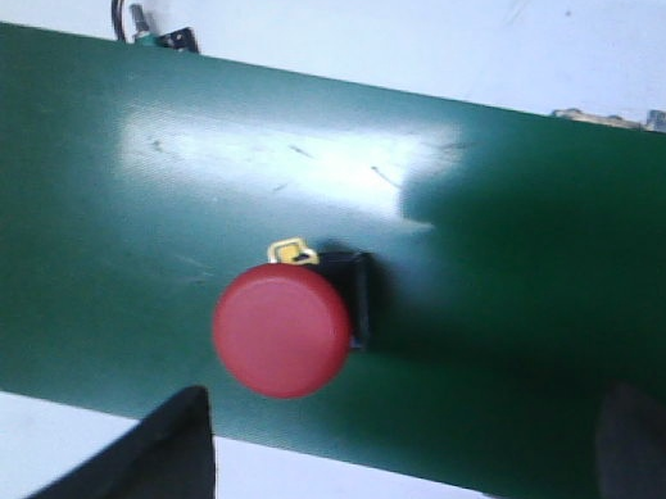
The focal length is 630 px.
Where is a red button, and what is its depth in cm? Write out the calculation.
Pixel: (280, 320)
Edge pixels: (233, 281), (330, 378)
Apparent size = sqrt((330 - 233)^2 + (378 - 281)^2) = 137 px
True size: about 3.5 cm
Distance from the camera = focal length * true size / apparent size = 630 * 3.5 / 137 = 16.1 cm
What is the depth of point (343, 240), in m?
0.246
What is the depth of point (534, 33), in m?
0.303
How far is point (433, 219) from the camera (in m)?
0.243
